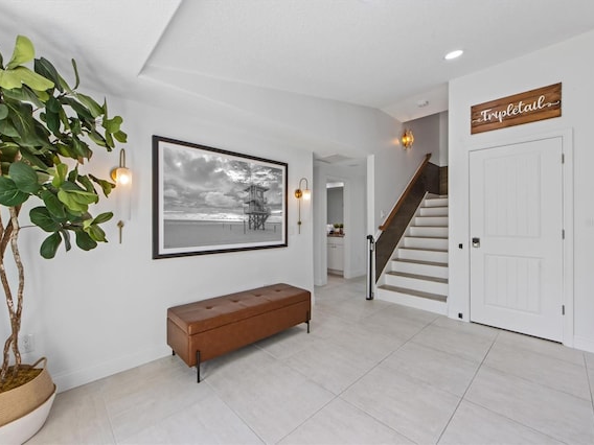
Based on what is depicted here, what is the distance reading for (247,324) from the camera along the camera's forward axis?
102 inches

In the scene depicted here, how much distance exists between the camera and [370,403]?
1.97 m

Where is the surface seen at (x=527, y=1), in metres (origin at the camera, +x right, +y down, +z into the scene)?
(1.77, -1.70, 2.15)

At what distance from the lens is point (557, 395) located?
2.07 metres

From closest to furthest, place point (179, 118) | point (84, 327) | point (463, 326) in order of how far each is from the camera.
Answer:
point (84, 327)
point (179, 118)
point (463, 326)

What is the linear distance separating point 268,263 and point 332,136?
1873 millimetres

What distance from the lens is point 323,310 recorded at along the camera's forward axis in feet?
13.0

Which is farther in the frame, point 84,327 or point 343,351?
point 343,351

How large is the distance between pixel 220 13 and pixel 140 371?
2898 mm

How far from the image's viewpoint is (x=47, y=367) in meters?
2.06

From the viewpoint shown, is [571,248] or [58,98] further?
[571,248]

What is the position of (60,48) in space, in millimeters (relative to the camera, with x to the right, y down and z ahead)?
(-1514, -1111, 1687)

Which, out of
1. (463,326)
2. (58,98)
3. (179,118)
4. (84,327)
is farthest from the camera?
(463,326)

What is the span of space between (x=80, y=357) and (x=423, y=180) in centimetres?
618

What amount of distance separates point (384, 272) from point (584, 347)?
2.38 metres

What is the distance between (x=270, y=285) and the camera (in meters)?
3.49

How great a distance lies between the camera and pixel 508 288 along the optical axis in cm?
322

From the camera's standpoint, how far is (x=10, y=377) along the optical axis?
1.66m

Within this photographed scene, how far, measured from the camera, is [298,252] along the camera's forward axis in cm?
399

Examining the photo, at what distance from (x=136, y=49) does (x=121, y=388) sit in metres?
2.51

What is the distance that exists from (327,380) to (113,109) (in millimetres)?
2951

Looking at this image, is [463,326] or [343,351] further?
[463,326]

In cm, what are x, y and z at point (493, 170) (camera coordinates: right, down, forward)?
(232, -61, 331)
